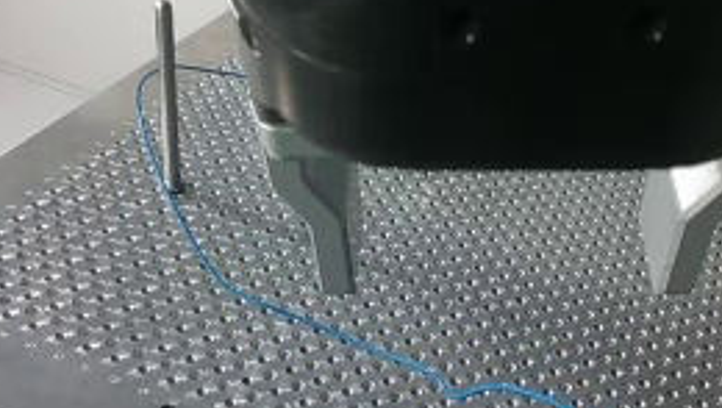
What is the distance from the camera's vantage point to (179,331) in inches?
22.36

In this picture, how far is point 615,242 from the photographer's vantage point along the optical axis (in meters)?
0.69

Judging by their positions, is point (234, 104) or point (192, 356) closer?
point (192, 356)

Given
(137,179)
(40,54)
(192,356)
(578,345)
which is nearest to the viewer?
(192,356)

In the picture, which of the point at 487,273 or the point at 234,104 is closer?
the point at 487,273

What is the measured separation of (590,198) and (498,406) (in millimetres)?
270

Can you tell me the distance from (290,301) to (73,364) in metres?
0.14

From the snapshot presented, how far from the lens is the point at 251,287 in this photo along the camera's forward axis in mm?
607

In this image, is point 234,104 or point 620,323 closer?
point 620,323

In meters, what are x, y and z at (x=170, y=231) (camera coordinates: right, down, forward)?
(-0.141, 0.021, 0.647)

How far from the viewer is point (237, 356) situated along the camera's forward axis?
55.4 centimetres

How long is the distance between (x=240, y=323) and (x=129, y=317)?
0.234ft

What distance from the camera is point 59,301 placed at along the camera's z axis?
58.0 cm

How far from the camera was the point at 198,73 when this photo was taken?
2.767 feet

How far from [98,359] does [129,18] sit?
1.43m

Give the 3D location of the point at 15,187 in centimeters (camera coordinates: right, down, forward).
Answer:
(-26.0, -1.2, 67.2)

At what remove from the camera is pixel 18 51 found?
2039mm

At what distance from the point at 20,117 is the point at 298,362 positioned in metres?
1.60

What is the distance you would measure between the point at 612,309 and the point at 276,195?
0.928 ft

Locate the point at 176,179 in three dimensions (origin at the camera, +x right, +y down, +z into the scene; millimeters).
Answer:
(-145, -19, 685)

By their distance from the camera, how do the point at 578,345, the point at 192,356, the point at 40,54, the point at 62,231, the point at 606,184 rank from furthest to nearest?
the point at 40,54 → the point at 606,184 → the point at 62,231 → the point at 578,345 → the point at 192,356

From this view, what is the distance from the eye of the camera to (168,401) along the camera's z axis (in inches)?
20.49

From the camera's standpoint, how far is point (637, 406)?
0.55 m
